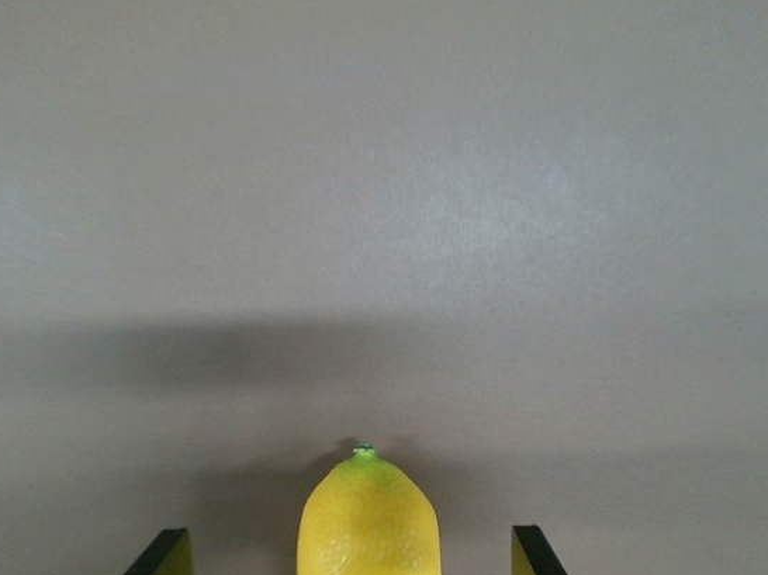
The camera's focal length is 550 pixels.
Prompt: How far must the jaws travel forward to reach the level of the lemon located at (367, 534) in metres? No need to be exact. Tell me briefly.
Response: Around 0.04 m to go.

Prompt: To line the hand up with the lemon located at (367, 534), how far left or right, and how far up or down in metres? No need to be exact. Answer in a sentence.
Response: Correction is 0.00 m right and 0.02 m down.

